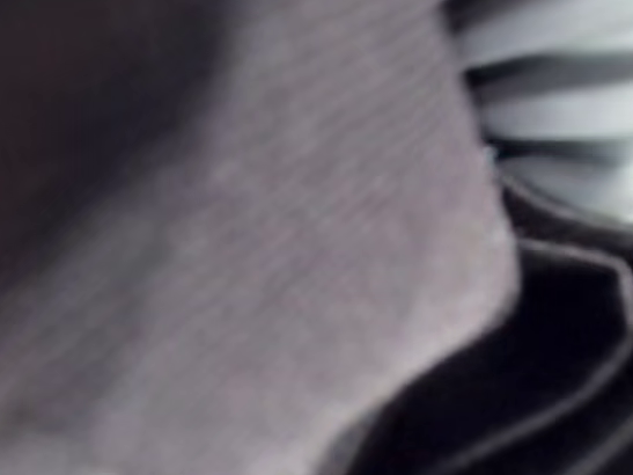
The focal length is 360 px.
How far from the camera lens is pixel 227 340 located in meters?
0.056

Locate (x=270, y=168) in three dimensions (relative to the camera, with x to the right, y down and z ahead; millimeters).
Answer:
(-10, -15, 79)

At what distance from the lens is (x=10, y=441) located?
7.2cm

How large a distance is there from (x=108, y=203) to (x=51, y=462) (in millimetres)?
49

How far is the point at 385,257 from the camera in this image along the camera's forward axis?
0.061m

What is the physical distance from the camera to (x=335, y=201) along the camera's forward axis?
0.194ft

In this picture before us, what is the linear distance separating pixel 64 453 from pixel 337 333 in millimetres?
57

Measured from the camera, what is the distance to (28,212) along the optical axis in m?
0.071

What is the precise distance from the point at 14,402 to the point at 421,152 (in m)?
0.071

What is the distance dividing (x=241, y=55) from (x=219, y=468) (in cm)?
6.5

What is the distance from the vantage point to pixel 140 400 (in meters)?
0.059

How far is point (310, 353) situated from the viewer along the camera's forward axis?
0.197 ft

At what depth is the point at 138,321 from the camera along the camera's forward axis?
0.175 feet

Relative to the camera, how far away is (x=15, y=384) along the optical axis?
52 millimetres

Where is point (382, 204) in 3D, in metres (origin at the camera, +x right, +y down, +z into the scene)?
(0.011, -0.006, 0.060)

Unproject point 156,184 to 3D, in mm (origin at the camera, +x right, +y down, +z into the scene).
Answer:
(-24, -8, 57)

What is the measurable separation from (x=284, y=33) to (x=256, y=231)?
0.029m

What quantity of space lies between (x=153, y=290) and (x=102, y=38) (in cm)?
3.8
